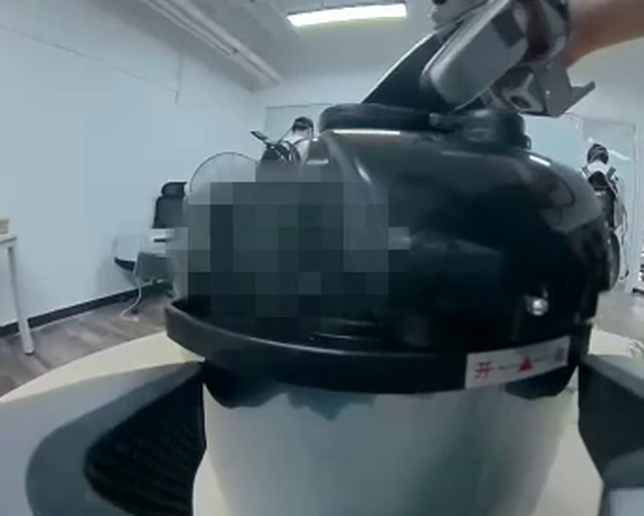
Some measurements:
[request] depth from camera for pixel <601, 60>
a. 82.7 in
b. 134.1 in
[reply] a
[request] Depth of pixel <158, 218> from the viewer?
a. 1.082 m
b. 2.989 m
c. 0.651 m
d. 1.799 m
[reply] b
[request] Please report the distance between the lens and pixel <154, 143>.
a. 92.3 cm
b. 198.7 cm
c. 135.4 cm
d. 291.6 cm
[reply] d
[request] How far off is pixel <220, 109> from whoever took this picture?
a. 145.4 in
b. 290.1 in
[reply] a
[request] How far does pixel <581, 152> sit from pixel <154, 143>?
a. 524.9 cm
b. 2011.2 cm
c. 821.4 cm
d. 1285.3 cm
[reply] a
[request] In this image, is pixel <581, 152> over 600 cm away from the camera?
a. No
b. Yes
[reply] a
